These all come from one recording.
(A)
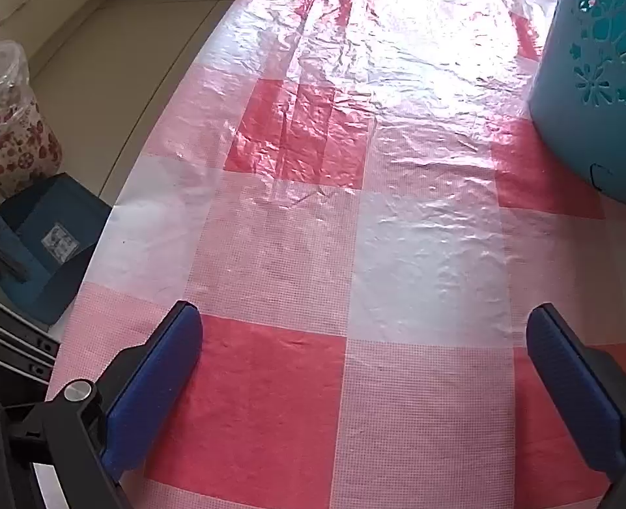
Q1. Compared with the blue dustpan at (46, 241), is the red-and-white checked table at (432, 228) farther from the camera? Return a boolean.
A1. false

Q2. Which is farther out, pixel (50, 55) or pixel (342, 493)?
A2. pixel (50, 55)

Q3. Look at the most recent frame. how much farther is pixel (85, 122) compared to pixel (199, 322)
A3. about 65.8 cm

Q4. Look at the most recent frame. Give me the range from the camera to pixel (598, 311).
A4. about 12.0 cm

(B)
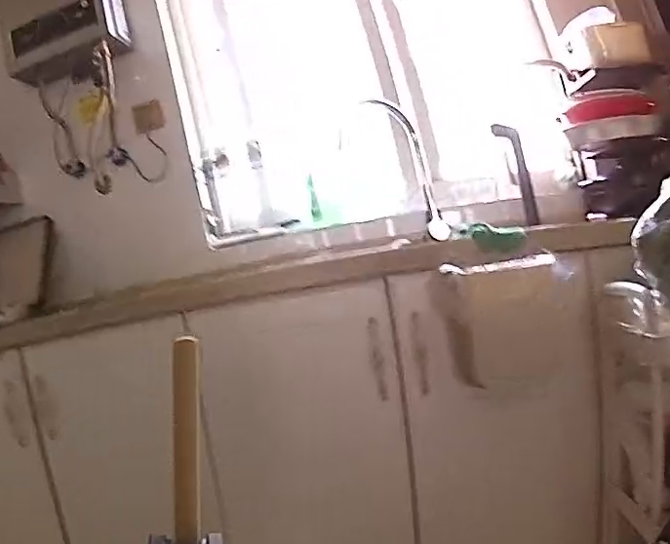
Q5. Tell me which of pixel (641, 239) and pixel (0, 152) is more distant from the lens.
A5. pixel (0, 152)

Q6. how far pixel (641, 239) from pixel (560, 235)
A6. about 18.5 cm

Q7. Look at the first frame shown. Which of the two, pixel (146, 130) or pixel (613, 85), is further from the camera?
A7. pixel (146, 130)

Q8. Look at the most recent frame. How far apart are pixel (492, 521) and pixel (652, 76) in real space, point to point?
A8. about 109.3 cm

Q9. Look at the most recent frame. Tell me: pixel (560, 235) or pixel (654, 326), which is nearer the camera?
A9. pixel (654, 326)

